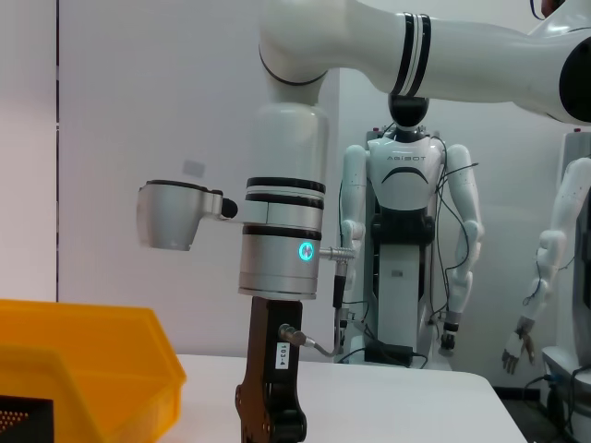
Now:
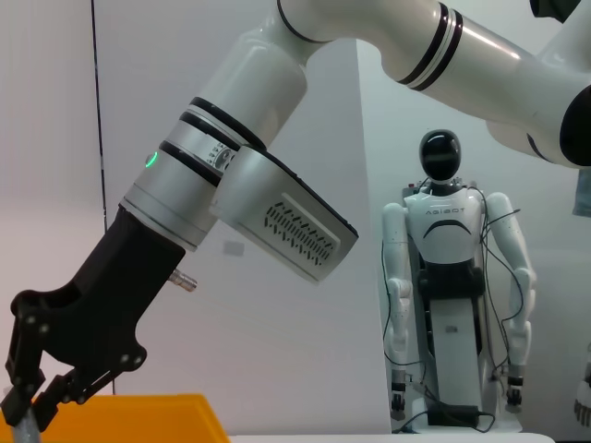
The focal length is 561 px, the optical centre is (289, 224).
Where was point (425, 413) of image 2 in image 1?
[362, 349]
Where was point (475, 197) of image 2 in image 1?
[436, 147]
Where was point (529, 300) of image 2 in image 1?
[474, 252]
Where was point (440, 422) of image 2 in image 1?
[376, 359]
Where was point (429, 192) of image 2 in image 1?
[393, 137]
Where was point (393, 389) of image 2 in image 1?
[336, 325]
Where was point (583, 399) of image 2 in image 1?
[511, 349]
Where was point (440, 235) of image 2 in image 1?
[397, 182]
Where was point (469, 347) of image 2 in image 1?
[411, 291]
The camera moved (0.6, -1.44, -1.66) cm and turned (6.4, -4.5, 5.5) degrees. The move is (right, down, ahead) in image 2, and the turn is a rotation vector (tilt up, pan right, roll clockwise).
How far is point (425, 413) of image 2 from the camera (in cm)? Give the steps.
In image 1: (362, 349)
Lens distortion: small
With the camera's turn undone = (362, 349) rotated by (-6.4, 4.5, -5.5) degrees = (426, 409)
Shift in y = 409 - 413 = -4 px, too small to triangulate
Depth ≈ 236.9 cm
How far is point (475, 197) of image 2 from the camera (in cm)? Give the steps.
In image 1: (436, 147)
Lens distortion: small
With the camera's turn undone = (436, 147) rotated by (-6.4, 4.5, -5.5) degrees = (477, 193)
Shift in y = 193 - 197 = -4 px, too small to triangulate
Depth ≈ 224.0 cm
